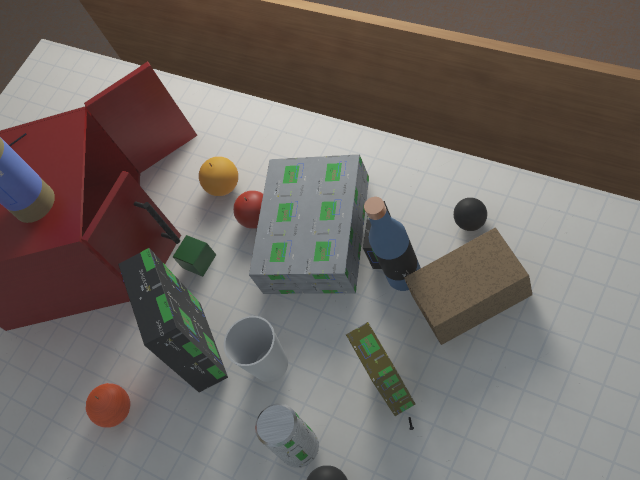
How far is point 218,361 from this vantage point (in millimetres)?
1489

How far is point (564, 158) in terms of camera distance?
172.5 cm

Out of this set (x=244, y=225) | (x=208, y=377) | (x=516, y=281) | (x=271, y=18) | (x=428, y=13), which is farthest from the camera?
(x=428, y=13)

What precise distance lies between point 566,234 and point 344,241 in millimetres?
365

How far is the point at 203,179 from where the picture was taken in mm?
1649

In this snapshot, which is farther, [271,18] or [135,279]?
[271,18]

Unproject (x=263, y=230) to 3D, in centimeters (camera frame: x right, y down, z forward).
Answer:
(-9.8, -1.6, 153.5)

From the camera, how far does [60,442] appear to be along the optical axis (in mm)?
1532

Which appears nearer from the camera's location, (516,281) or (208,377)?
(516,281)

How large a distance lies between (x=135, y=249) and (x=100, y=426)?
308 millimetres

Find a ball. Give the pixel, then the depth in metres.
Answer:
[470,214], 1.464 metres

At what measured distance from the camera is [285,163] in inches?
62.71

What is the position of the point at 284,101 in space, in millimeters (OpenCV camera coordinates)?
(-84, -326, 2087)

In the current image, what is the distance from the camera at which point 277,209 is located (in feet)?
5.08

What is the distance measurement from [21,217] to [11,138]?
0.20 m

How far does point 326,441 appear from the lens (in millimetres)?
1399

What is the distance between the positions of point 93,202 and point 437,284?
0.75 meters

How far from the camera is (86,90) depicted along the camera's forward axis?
6.364 feet
